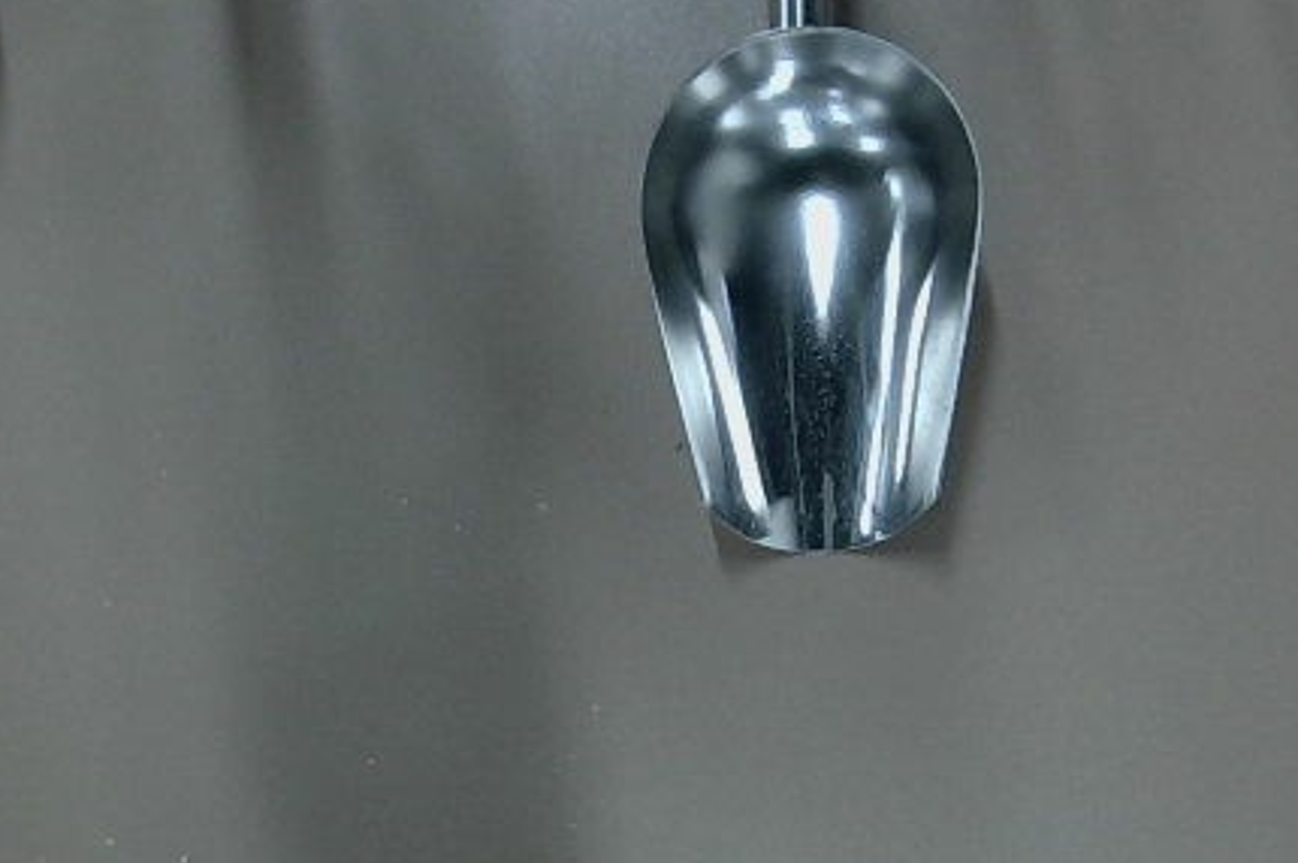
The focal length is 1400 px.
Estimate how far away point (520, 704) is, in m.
0.424
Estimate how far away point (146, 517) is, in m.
0.440
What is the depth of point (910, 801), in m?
0.412
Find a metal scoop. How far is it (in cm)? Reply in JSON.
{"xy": [813, 164], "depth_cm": 39.6}
